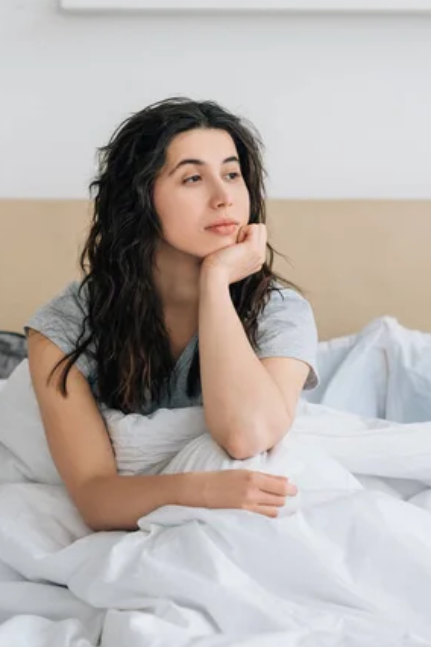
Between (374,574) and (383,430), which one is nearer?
(374,574)

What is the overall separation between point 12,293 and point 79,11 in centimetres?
67

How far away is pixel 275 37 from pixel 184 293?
1.02 meters

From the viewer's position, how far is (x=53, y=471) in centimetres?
205

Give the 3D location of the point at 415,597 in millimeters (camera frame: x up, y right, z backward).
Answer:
(-345, 251, -1555)

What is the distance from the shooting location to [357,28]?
2.87 m

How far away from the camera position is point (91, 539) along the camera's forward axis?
174 cm

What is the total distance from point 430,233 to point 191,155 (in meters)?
0.97

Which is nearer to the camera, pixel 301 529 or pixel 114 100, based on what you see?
pixel 301 529

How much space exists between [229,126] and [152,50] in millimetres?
878

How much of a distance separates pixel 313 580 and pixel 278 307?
627mm

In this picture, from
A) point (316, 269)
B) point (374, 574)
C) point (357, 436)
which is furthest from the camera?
point (316, 269)

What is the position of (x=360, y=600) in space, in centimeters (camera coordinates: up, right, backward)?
(-35, 18, -156)

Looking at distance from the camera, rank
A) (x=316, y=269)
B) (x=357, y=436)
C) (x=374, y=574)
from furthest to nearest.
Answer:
(x=316, y=269) → (x=357, y=436) → (x=374, y=574)

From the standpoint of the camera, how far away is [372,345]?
2.52 metres

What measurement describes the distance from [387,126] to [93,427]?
129 centimetres

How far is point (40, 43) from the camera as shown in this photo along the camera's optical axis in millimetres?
2880

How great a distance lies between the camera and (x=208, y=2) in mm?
2779

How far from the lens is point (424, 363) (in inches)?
97.2

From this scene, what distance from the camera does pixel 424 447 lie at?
2025 millimetres

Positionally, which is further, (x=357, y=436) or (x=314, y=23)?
(x=314, y=23)

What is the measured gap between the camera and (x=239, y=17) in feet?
9.43

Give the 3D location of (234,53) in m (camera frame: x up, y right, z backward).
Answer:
(0.63, 0.04, -2.88)
